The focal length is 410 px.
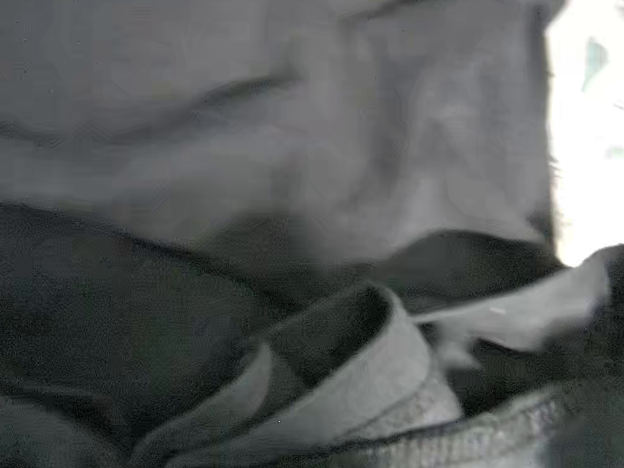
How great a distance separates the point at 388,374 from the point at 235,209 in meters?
0.053

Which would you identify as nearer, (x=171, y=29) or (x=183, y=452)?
(x=183, y=452)

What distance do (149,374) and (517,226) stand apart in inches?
4.23

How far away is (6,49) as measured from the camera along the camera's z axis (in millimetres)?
99

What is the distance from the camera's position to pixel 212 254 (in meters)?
0.106

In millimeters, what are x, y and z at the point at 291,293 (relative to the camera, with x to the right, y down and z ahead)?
(-5, 15, 109)

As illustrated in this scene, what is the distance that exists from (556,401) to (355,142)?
8.2cm

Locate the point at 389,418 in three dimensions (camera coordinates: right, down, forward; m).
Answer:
(0.017, 0.038, 0.088)

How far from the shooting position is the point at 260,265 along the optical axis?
10.8cm

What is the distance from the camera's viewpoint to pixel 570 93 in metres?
0.184

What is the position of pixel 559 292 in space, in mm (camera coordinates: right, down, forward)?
(68, 15, 113)

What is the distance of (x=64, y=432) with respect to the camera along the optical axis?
8.5 cm

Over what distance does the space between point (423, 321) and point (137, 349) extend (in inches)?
2.79

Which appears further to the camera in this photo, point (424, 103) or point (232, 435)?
point (424, 103)

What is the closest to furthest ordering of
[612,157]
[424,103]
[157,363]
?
[157,363] → [424,103] → [612,157]

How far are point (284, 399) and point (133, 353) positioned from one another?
0.041m

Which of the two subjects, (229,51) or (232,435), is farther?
(229,51)

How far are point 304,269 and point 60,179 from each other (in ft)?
0.198

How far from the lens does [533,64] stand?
129mm

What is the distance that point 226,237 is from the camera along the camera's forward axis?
10.7 cm

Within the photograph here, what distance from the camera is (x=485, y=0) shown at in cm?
13.1

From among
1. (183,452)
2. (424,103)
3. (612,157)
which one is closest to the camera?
(183,452)

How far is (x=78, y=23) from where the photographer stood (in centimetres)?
10.2
